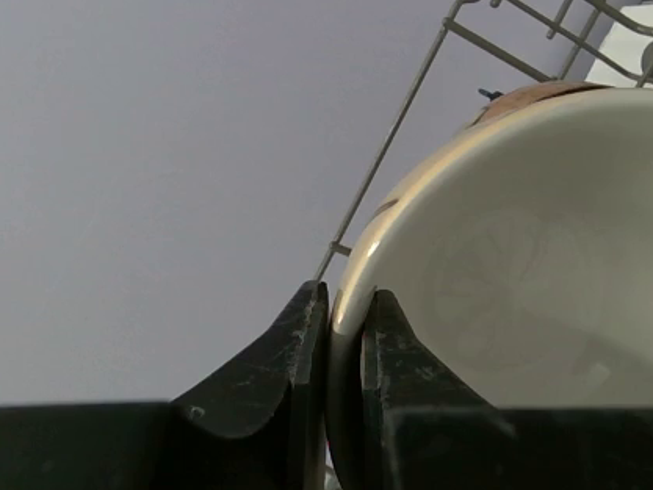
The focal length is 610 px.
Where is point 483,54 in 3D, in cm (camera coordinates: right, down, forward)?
(12.4, -15.2, 47.4)

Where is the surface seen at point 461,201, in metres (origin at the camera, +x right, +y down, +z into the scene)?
(0.033, -0.011, 0.148)

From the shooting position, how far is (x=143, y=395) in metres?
0.530

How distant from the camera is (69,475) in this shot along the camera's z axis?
0.033 metres

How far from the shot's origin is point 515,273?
0.531 ft

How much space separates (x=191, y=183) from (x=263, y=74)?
0.328 ft

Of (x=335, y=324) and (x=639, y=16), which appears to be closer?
(x=335, y=324)

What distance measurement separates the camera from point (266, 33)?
0.450 meters

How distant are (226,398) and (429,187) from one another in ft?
0.188

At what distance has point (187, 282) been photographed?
0.504 m

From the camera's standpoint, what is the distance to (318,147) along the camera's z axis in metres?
0.482

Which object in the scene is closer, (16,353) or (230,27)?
(230,27)

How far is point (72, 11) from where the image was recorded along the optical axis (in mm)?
431

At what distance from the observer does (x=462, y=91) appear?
48.2 cm

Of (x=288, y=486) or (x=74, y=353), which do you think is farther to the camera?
(x=74, y=353)

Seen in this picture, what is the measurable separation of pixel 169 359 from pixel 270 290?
0.102 meters

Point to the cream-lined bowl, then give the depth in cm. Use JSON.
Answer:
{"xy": [609, 268], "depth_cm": 16.1}

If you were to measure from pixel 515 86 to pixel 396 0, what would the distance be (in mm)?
120
